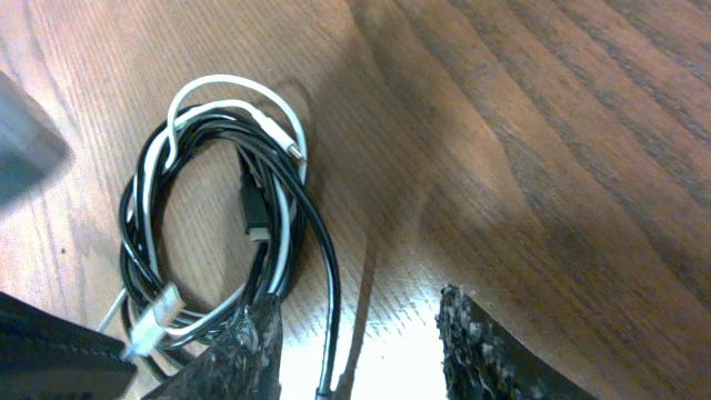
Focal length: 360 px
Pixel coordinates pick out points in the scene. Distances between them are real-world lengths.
The distance separating point (433, 150) and point (146, 381) is roughly 7.7 inches.
The distance from the camera to point (69, 199) comes out to 10.2 inches.
Along the optical axis, point (453, 45) lies beyond point (464, 347) by 2.1 inches.
